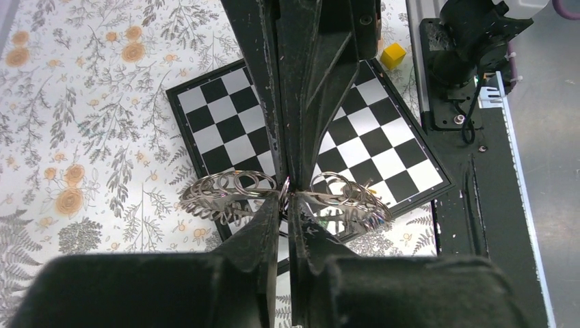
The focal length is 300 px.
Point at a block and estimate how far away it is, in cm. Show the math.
Location: (393, 54)
Opposite edges: (384, 64), (401, 47)
Apparent span = sqrt((401 - 384)^2 + (64 - 47)^2) = 24 px
Physical span: about 3.6 cm
Distance = focal length * physical span / apparent span = 300 * 3.6 / 24 = 45.0 cm
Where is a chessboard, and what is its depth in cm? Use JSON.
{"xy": [375, 150], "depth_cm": 41.1}
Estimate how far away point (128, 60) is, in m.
0.49
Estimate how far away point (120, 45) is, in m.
0.50
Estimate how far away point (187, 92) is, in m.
0.45
